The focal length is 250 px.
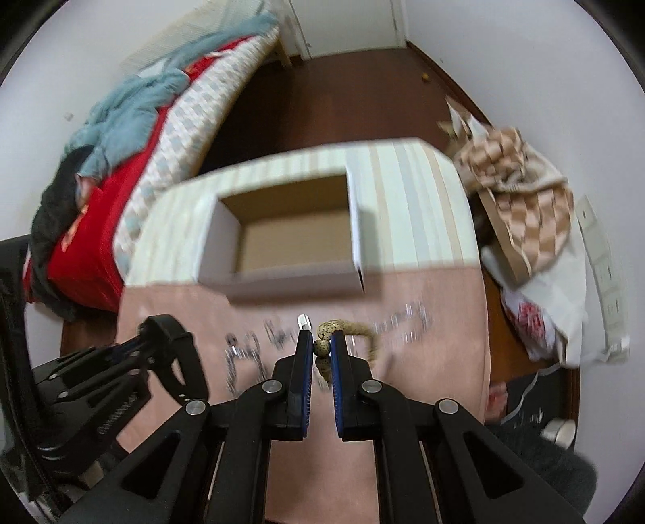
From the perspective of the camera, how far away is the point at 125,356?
0.306 ft

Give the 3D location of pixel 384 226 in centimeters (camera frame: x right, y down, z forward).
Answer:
(7.8, -5.7, 29.2)

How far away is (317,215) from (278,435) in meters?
0.287

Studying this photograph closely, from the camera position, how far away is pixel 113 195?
1.431 feet

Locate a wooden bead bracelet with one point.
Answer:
(328,328)

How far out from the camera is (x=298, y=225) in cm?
32.0

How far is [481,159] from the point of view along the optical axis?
0.474 metres

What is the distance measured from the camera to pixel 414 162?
31.1cm

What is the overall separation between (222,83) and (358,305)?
37.33 inches

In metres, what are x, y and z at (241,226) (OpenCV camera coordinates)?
(-0.115, -0.069, 0.343)

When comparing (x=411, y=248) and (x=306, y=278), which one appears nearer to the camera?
(x=306, y=278)

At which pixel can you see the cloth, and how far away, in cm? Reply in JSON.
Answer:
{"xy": [435, 362], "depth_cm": 22.3}

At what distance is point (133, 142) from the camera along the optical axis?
19.14 inches

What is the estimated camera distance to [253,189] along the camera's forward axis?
0.284 m

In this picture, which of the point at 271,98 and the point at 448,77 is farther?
the point at 271,98

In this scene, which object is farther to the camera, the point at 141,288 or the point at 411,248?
the point at 141,288

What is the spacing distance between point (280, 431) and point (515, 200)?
74.7 centimetres

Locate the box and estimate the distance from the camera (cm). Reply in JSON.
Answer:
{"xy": [278, 278], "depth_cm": 24.0}

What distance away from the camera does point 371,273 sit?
27.4 cm

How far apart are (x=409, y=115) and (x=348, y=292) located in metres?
1.143
